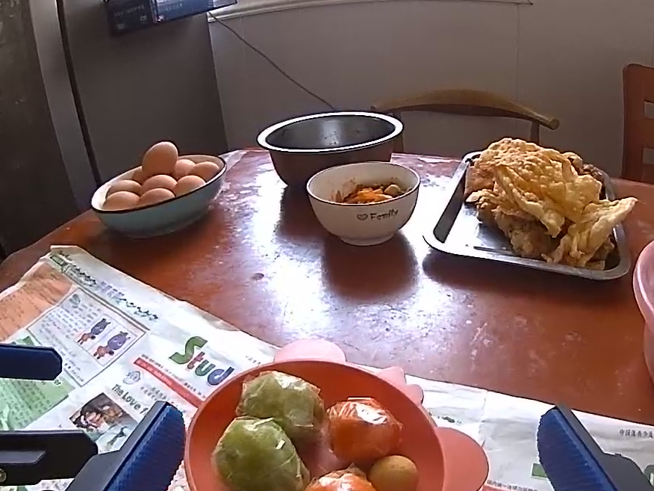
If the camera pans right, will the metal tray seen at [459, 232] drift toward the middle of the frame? yes
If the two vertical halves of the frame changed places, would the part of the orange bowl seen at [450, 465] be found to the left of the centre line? yes
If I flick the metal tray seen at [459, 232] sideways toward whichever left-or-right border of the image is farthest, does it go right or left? left
